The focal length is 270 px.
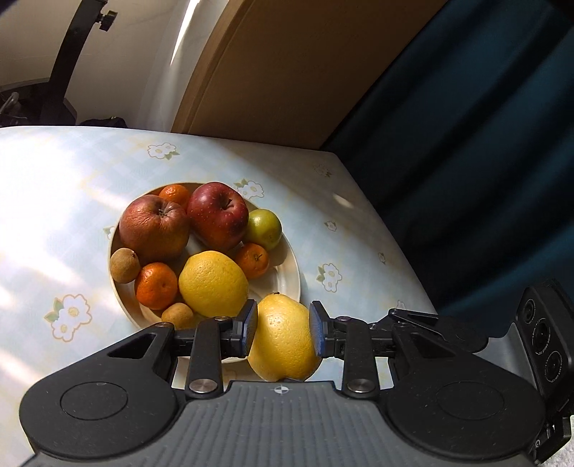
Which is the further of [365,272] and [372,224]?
[372,224]

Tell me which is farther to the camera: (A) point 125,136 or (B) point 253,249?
(A) point 125,136

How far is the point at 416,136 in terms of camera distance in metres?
0.468

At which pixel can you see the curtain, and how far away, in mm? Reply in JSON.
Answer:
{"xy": [484, 151], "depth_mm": 374}

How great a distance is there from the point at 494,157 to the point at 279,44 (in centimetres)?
42.3

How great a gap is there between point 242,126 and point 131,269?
34.2 cm

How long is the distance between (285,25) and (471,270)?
0.548 m

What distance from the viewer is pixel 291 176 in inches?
17.31

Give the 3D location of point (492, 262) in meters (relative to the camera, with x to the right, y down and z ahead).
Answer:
(0.402, 0.049, 0.399)

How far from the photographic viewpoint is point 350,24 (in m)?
0.314

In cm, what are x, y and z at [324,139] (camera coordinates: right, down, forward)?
(8.5, -21.4, 54.9)

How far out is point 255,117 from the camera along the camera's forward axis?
0.427m

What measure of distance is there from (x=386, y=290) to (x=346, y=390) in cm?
36.0

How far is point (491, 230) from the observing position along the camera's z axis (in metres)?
0.396

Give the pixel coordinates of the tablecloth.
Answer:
(43, 201)

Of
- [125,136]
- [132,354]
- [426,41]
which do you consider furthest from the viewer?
[426,41]

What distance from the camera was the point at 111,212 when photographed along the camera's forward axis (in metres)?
0.226

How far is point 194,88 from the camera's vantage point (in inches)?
14.05

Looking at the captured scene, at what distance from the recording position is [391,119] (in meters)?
0.491
